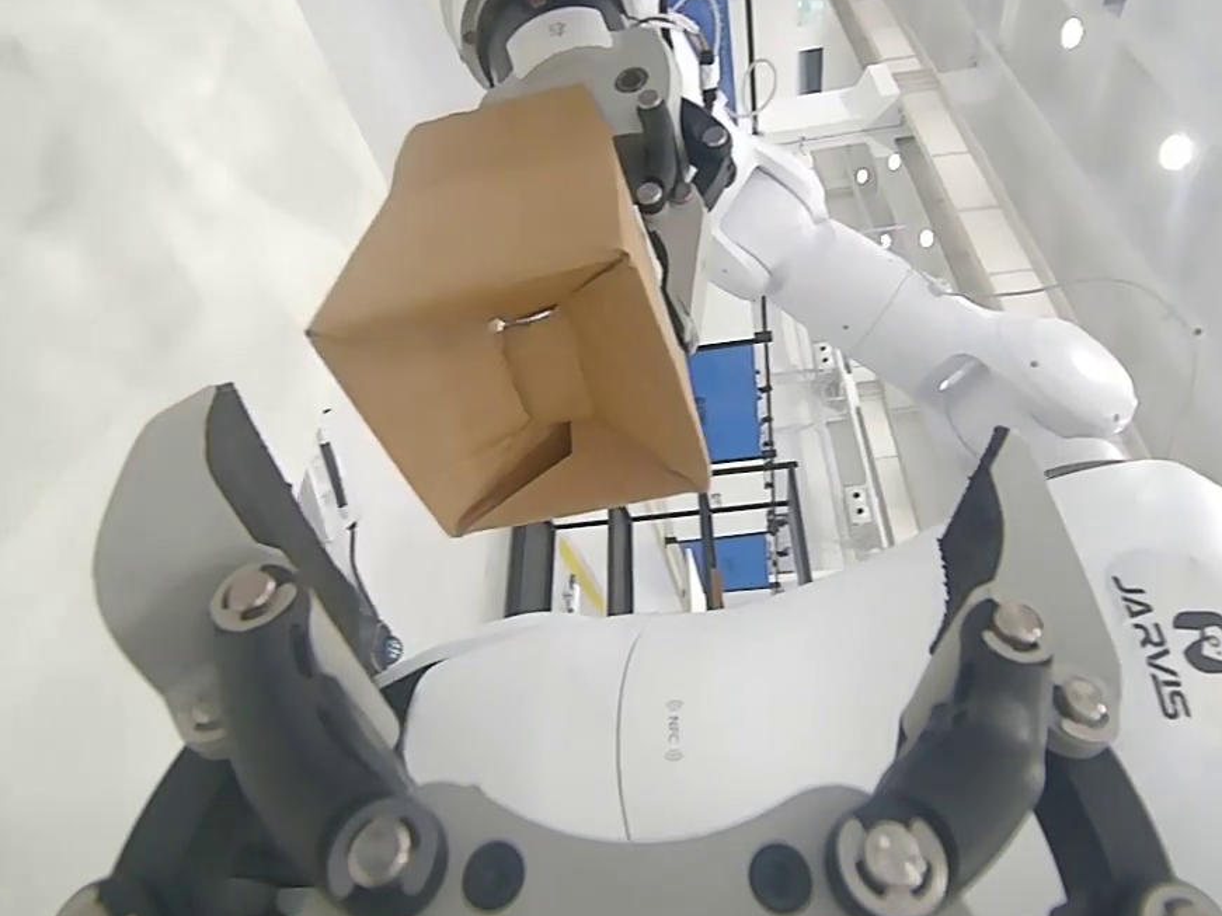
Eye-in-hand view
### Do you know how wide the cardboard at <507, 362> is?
82 millimetres

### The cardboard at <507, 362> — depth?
187 millimetres

